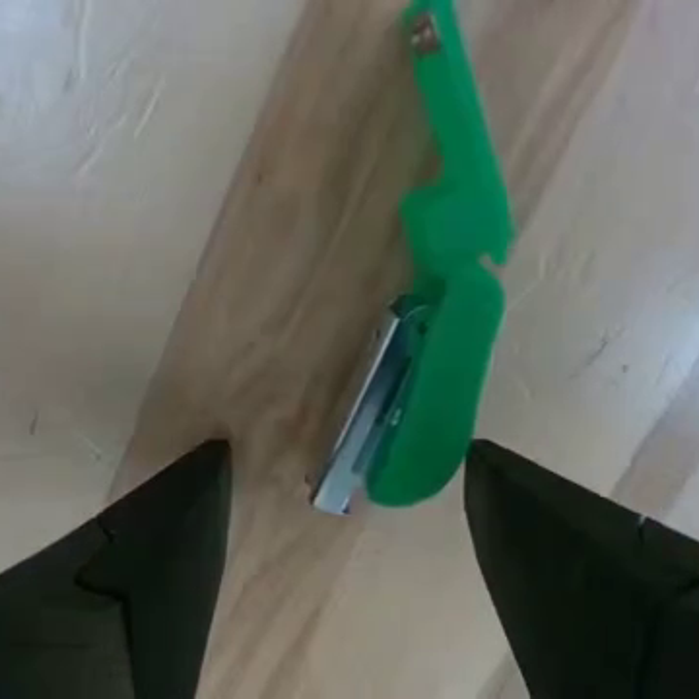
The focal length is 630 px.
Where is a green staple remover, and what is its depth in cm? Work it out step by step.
Position in the image: (399, 453)
Edge pixels: (389, 505), (471, 68)
Size in pixels = √((471 − 389)² + (505 − 68)²) = 445 px
Physical size ≈ 6.7 cm
Distance = focal length × physical size / size in pixels = 630 × 6.7 / 445 = 9.5 cm
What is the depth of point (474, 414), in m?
0.100
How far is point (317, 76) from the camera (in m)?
0.087
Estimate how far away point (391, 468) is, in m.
0.101
